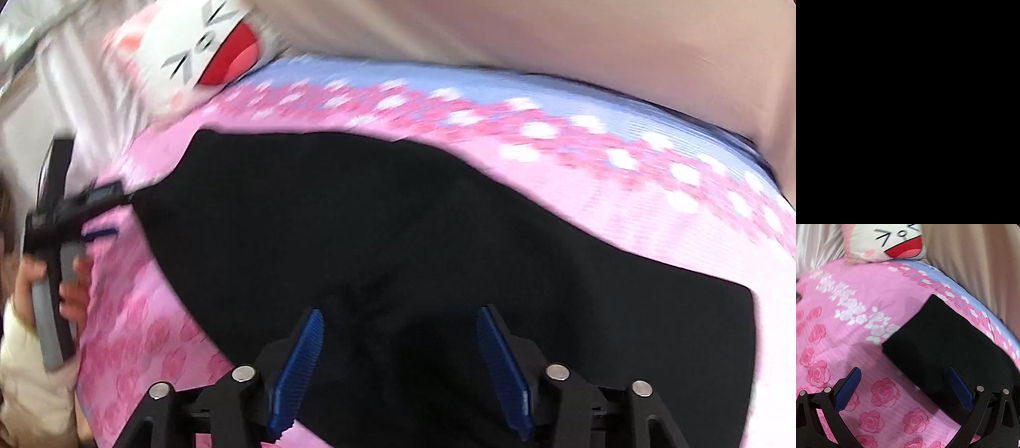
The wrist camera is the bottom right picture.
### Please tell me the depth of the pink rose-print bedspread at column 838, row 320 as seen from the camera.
14.9 cm.

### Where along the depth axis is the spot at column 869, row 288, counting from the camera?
21.6 cm.

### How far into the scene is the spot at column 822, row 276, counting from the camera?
21.2 cm.

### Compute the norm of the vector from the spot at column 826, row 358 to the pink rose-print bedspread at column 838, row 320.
6.9 cm.

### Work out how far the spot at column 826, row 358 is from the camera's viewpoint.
11.1 cm.

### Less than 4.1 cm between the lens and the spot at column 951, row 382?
No.

